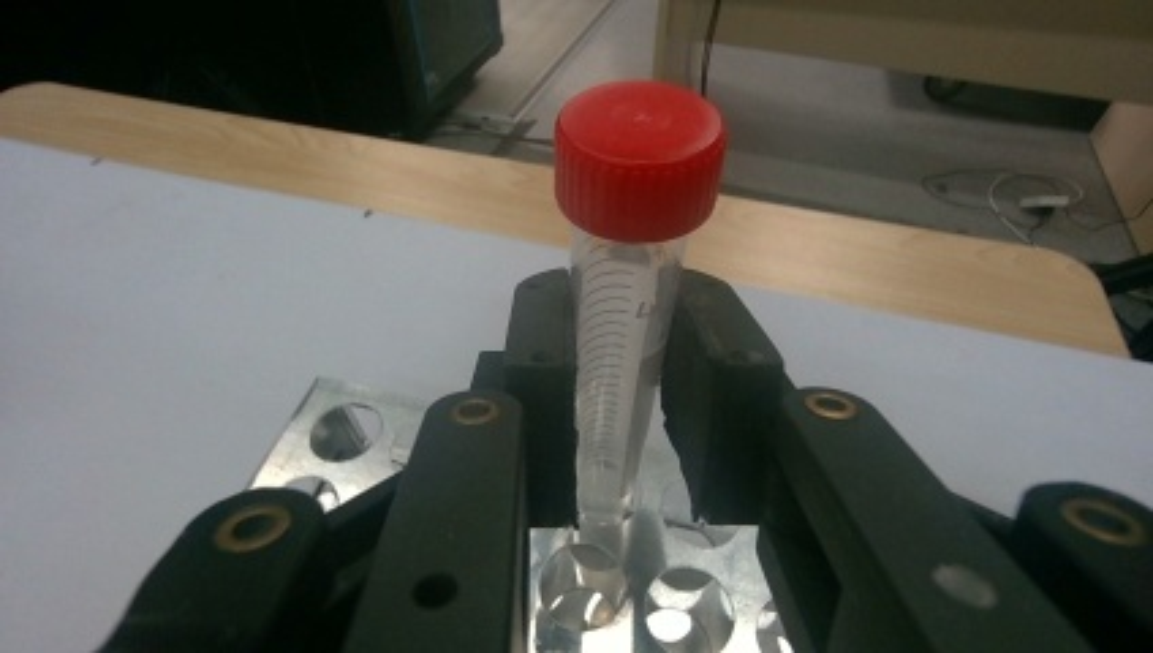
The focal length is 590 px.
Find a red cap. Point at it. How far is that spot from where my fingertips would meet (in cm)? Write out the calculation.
Where the fingertips would meet: at (622, 360), depth ≈ 11.2 cm
Red cap: at (637, 129), depth ≈ 6.6 cm
Ahead = object depth - fingertip depth = 6.6 - 11.2 = -4.6 cm
Right of the fingertips ≈ -0.2 cm
Down from the fingertips ≈ -2.8 cm
Distance = √(ahead² + right² + down²) = √((-4.6)² + (-0.2)² + (-2.8)²) = 5.4 cm
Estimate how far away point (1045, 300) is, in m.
0.319
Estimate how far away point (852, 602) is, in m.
0.055
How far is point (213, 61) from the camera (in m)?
1.223
